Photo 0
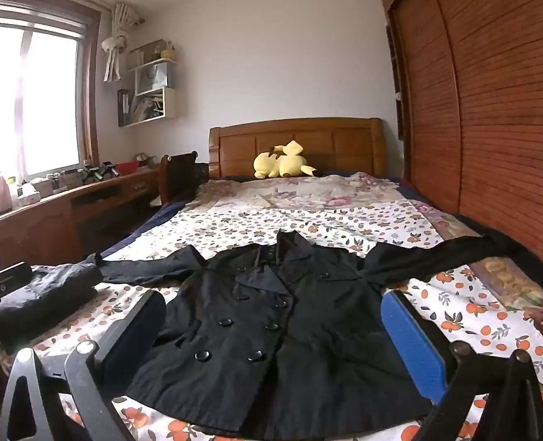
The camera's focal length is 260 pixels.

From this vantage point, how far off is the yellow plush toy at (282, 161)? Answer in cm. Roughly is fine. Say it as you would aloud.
one hundred eighty-four centimetres
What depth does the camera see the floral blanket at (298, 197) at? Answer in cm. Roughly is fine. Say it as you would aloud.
one hundred fifty-one centimetres
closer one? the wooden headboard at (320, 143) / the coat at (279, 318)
the coat
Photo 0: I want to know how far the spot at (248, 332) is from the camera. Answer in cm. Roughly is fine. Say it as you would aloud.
forty-two centimetres
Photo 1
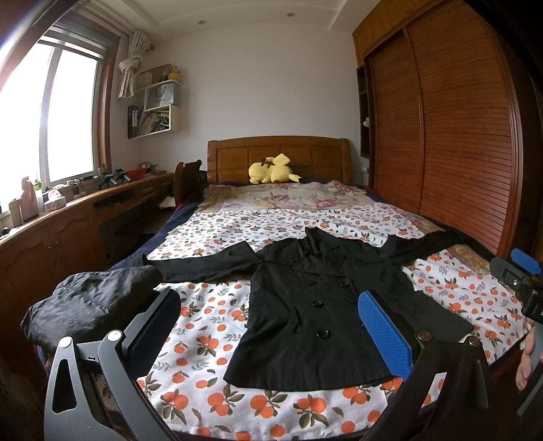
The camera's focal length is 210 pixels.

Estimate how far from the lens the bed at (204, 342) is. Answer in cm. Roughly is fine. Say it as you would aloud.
thirty-one centimetres
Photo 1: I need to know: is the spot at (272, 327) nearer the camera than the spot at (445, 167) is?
yes
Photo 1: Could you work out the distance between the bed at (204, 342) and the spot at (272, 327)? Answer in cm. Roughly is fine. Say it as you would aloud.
twelve centimetres
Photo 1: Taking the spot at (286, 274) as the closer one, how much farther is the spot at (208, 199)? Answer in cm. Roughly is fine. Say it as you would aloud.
one hundred two centimetres
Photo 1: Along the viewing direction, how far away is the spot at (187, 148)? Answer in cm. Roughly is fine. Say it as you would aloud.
two hundred three centimetres
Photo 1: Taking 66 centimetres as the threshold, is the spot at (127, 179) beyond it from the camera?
yes
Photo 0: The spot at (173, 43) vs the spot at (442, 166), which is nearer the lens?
the spot at (442, 166)
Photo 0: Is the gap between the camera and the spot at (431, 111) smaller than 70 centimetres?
no
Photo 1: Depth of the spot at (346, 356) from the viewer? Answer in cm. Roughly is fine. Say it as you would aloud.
twenty-six centimetres
